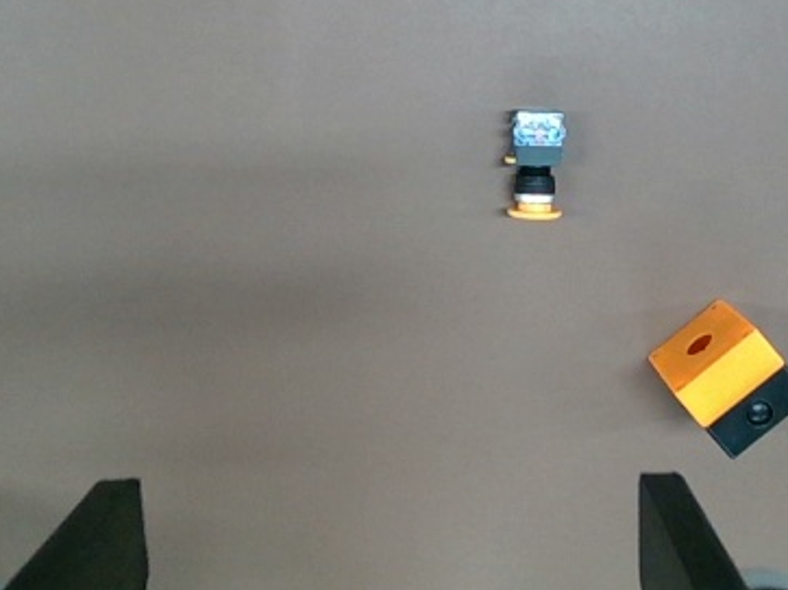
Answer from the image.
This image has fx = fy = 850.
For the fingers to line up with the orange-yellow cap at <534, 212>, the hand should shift 77 millimetres to the right.
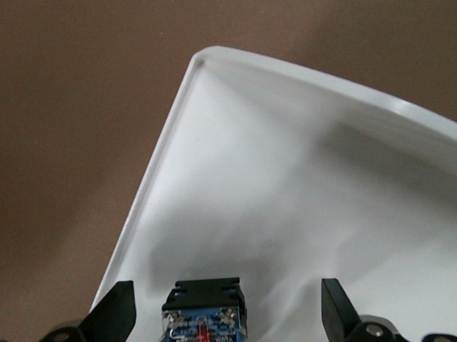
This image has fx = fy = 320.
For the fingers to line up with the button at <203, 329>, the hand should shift 13 millimetres to the left.
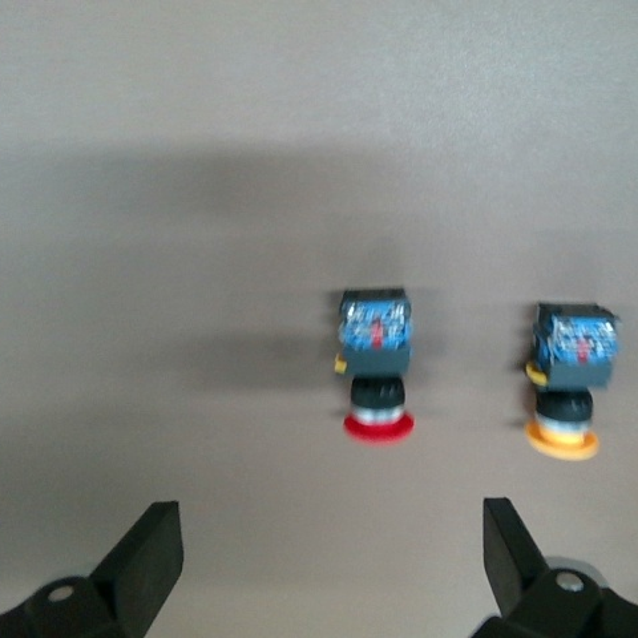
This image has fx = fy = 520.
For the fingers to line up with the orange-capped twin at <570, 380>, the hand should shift 116 millimetres to the right.
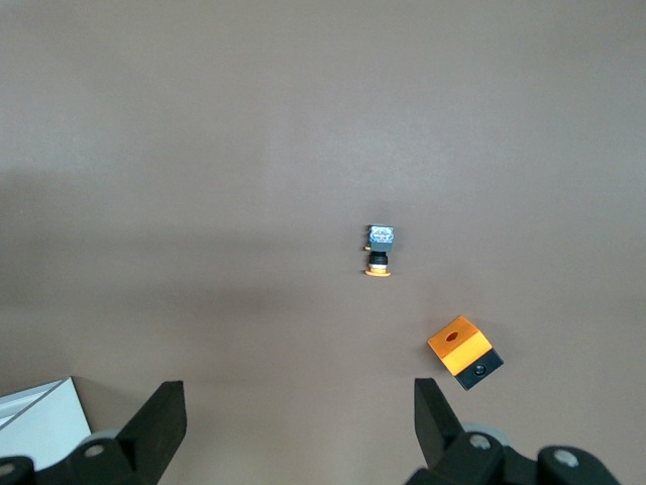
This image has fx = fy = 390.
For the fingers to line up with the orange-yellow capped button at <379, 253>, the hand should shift 97 millimetres to the right.
